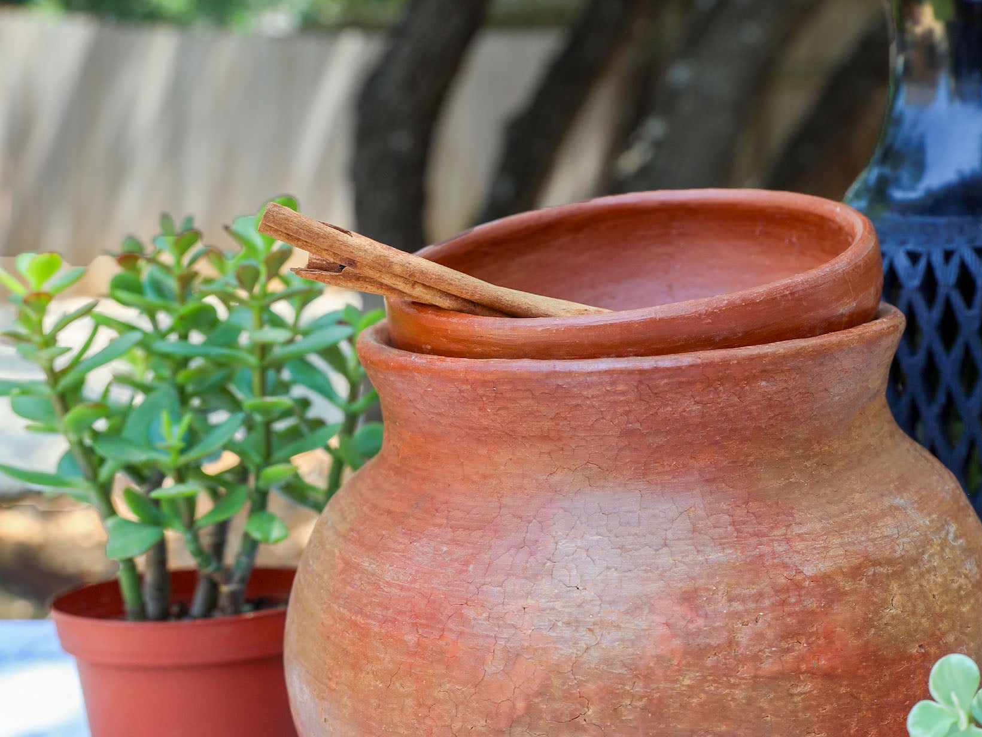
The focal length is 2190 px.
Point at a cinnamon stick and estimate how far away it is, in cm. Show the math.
Position in the image: (405, 268)
Endpoints: (258, 223), (605, 311)
Size in the image = √((605 − 258)² + (311 − 223)²) = 358 px
True size ≈ 11.8 cm
Distance from the camera = focal length × true size ÷ size in the image = 2190 × 11.8 ÷ 358 = 72.2 cm
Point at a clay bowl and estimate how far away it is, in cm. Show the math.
Position in the image: (659, 278)
Endpoints: (388, 305), (879, 257)
Size in the image = √((879 − 388)² + (305 − 257)²) = 493 px
True size ≈ 18.7 cm
Distance from the camera = focal length × true size ÷ size in the image = 2190 × 18.7 ÷ 493 = 83.1 cm
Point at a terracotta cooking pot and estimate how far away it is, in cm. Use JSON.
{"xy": [638, 649], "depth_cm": 69.0}
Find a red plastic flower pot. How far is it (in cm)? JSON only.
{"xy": [188, 712], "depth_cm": 89.9}
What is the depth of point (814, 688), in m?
0.701
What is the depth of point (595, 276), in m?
0.851
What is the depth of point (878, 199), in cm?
95.0
